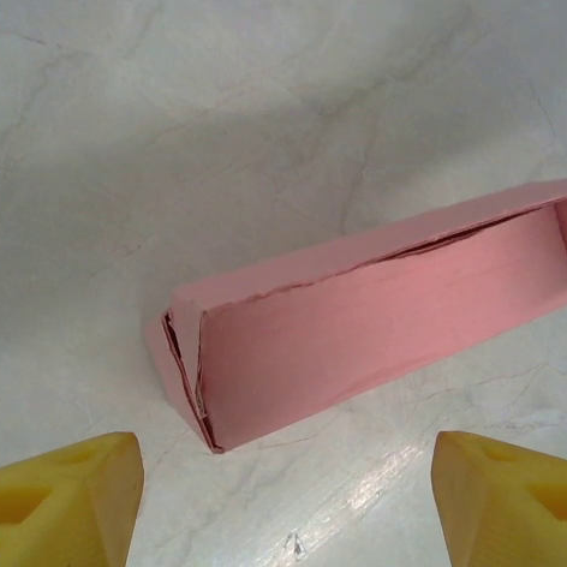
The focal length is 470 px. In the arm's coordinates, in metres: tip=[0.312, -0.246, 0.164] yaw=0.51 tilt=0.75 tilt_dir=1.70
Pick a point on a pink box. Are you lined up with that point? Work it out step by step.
Pink box: pixel (258, 345)
Spot straight below the gripper: (236, 438)
Gap right in the picture ≈ 0.005 m
Gap up in the picture ≈ 0.025 m
Picture right, in the arm's axes = (cos(yaw), sin(yaw)) = (cos(0.51), sin(0.51)) = (0.873, 0.488)
Picture up, in the arm's axes = (-sin(yaw), cos(yaw)) = (-0.488, 0.873)
Move = gap right · picture right + gap up · picture up = 0.005 · (0.873, 0.488) + 0.025 · (-0.488, 0.873) = (-0.008, 0.024) m
New position = tip + move = (0.312, -0.246) + (-0.008, 0.024) = (0.304, -0.222) m
Length of the move = √((-0.008)² + 0.024²) = 0.025 m
Lined up (within 0.02 m)? 0.025 ≥ 0.02, so no
